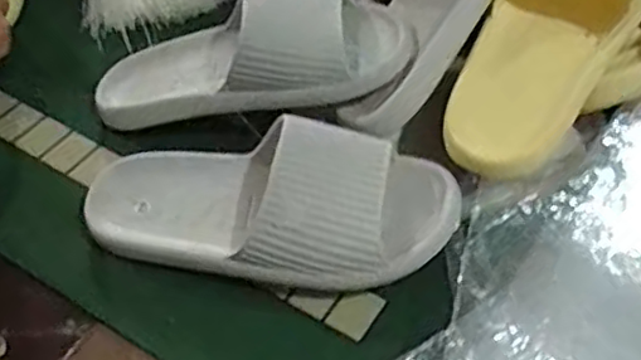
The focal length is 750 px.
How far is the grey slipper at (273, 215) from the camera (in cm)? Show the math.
Opposite edges: (105, 168), (455, 232)
Physical size across the line of sight ≈ 25.1 cm
Size in the image = √((455 − 105)² + (232 − 168)²) = 356 px
Distance from the camera = focal length × physical size ÷ size in the image = 750 × 25.1 ÷ 356 = 52.9 cm
